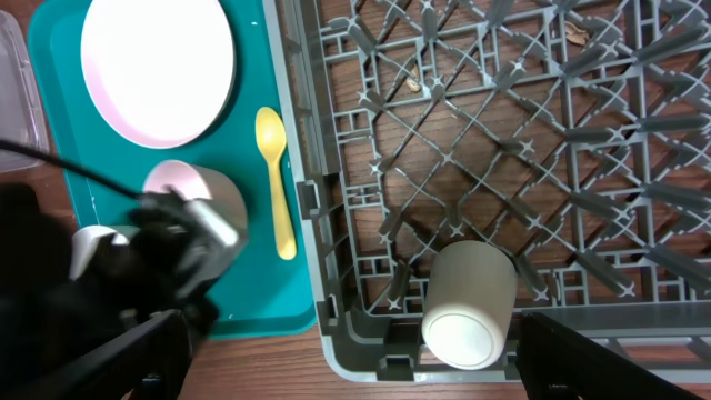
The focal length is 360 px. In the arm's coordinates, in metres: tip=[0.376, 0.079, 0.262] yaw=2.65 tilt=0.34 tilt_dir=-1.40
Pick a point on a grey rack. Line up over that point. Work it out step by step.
Grey rack: at (620, 105)
Going straight down, the gripper lands at: (411, 191)
Error right in the image ≈ 0.165 m
Error up in the image ≈ 0.078 m
Image right, in the arm's axes = (cos(yaw), sin(yaw)) = (cos(2.65), sin(2.65)) = (-0.882, 0.472)
Image up, in the arm's axes = (-sin(yaw), cos(yaw)) = (-0.472, -0.882)
Move = error right · image right + error up · image up = 0.165 · (-0.882, 0.472) + 0.078 · (-0.472, -0.882) = (-0.182, 0.009) m
New position = tip + move = (0.376, 0.079) + (-0.182, 0.009) = (0.194, 0.088) m
Length of the move = √((-0.182)² + 0.009²) = 0.182 m
Lined up already (within 0.02 m)? 0.182 ≥ 0.02, so no
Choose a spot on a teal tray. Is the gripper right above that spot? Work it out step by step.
Teal tray: at (260, 293)
Going straight down, the gripper lands at: (411, 191)
Error right in the image ≈ -0.167 m
Error up in the image ≈ -0.125 m
Image right, in the arm's axes = (cos(yaw), sin(yaw)) = (cos(2.65), sin(2.65)) = (-0.882, 0.472)
Image up, in the arm's axes = (-sin(yaw), cos(yaw)) = (-0.472, -0.882)
Move = error right · image right + error up · image up = -0.167 · (-0.882, 0.472) + (-0.125) · (-0.472, -0.882) = (0.206, 0.031) m
New position = tip + move = (0.376, 0.079) + (0.206, 0.031) = (0.582, 0.110) m
Length of the move = √(0.206² + 0.031²) = 0.208 m
Lined up (within 0.02 m)? 0.208 ≥ 0.02, so no
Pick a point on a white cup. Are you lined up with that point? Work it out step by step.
White cup: at (470, 299)
Going straight down, the gripper lands at: (411, 191)
Error right in the image ≈ 0.049 m
Error up in the image ≈ -0.059 m
Image right, in the arm's axes = (cos(yaw), sin(yaw)) = (cos(2.65), sin(2.65)) = (-0.882, 0.472)
Image up, in the arm's axes = (-sin(yaw), cos(yaw)) = (-0.472, -0.882)
Move = error right · image right + error up · image up = 0.049 · (-0.882, 0.472) + (-0.059) · (-0.472, -0.882) = (-0.015, 0.075) m
New position = tip + move = (0.376, 0.079) + (-0.015, 0.075) = (0.361, 0.154) m
Length of the move = √((-0.015)² + 0.075²) = 0.076 m
Lined up (within 0.02 m)? 0.076 ≥ 0.02, so no
